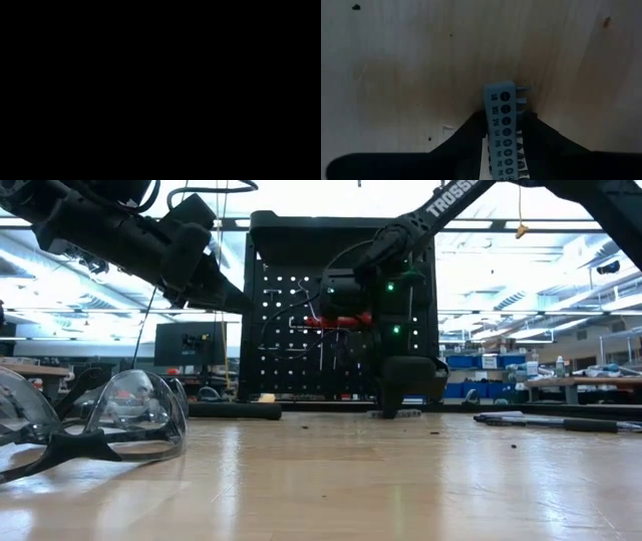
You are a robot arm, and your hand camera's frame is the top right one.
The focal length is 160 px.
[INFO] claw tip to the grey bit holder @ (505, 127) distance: 1.3 centimetres.
